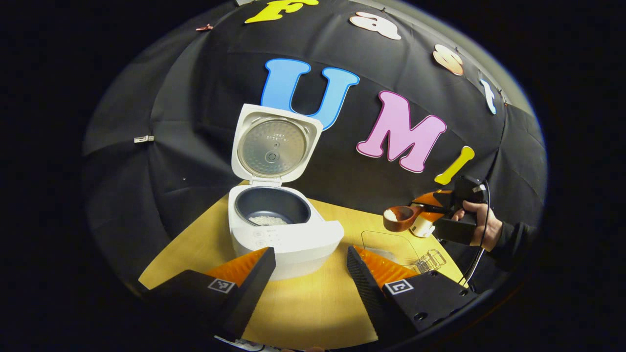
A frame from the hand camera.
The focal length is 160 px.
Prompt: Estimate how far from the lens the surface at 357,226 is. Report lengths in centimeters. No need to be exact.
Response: 66 centimeters.

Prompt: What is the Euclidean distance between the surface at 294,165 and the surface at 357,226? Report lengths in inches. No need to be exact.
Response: 17 inches.

